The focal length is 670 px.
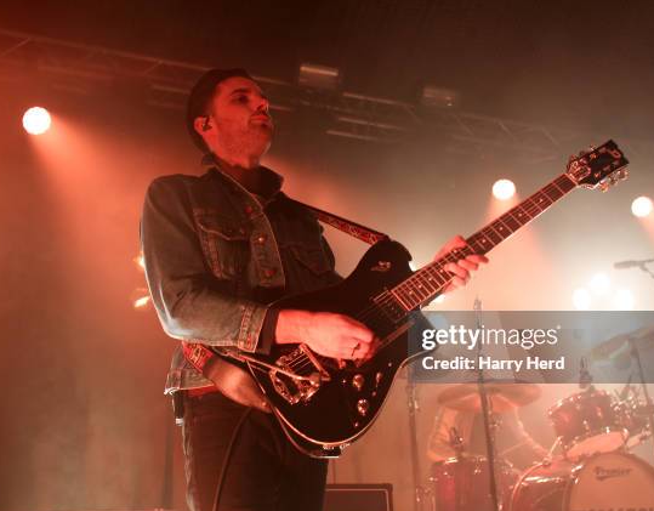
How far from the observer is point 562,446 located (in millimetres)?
5431

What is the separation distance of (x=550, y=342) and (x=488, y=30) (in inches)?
113

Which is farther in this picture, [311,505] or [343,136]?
[343,136]

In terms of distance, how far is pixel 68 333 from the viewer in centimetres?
602

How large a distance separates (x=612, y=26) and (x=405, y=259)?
497cm

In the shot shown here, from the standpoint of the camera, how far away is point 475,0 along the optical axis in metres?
5.85

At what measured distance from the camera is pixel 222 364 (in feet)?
6.36

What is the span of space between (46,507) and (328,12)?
4749 mm

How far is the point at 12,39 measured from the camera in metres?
5.80

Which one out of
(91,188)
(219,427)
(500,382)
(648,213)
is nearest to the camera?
(219,427)

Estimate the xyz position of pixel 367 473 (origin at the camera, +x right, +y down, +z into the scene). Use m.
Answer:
(0.39, 2.11, 6.53)

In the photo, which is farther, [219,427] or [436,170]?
[436,170]

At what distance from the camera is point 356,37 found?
6027 millimetres

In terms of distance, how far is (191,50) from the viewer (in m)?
6.00

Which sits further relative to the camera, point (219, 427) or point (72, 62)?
point (72, 62)

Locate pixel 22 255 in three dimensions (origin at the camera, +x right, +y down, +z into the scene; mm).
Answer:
(-2692, 0, 6022)

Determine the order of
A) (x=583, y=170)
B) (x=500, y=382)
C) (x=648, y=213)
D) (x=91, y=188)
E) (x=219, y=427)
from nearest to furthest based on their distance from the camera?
(x=219, y=427) → (x=583, y=170) → (x=500, y=382) → (x=91, y=188) → (x=648, y=213)

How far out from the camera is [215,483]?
1.81 metres

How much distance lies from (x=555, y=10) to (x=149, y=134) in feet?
12.9

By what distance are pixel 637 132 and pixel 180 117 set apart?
15.8 ft

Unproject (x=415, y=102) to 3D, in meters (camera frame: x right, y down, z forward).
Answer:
(0.87, -1.50, 6.60)

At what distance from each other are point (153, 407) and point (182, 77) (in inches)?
118

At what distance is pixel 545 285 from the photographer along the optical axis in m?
7.38
